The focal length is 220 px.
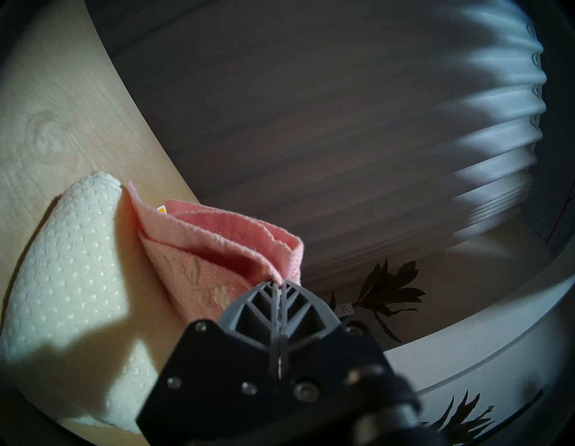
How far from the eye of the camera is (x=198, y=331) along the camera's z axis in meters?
0.073

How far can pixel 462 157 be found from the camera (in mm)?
1125

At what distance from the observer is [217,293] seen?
0.492 ft

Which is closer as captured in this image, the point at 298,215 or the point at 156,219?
the point at 156,219

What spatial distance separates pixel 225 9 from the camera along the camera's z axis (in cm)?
58.8

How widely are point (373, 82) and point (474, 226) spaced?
1498 millimetres

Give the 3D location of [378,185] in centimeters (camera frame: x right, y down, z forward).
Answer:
(50.7, -19.4, 113.8)

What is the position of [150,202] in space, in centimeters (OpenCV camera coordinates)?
(-17.8, -2.6, 27.9)

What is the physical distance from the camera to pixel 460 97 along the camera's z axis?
89.8cm

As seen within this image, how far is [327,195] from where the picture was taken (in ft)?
3.698

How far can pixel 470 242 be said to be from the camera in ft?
5.368

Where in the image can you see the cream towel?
[71,280]

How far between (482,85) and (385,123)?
0.624m

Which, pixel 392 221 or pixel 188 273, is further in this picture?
pixel 392 221

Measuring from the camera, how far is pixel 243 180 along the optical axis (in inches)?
39.92

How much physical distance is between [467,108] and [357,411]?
143.7 centimetres

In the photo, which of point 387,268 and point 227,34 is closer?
point 227,34

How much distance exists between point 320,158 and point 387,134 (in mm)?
334
